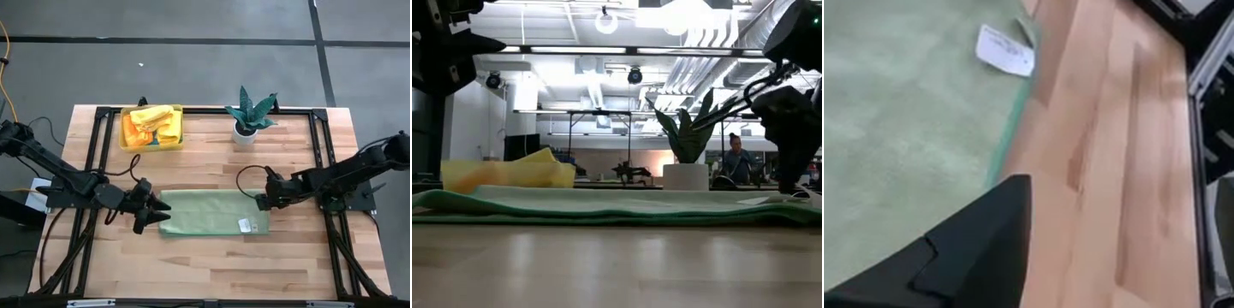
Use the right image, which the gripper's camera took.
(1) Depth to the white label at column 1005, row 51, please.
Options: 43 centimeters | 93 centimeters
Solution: 43 centimeters
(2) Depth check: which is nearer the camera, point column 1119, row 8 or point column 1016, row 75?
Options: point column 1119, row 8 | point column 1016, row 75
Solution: point column 1016, row 75
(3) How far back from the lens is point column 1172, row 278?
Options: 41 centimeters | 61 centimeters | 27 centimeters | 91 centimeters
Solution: 41 centimeters
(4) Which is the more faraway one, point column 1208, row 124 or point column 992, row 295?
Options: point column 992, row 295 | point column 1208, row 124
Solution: point column 1208, row 124
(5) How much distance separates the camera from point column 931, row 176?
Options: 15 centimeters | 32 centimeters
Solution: 32 centimeters
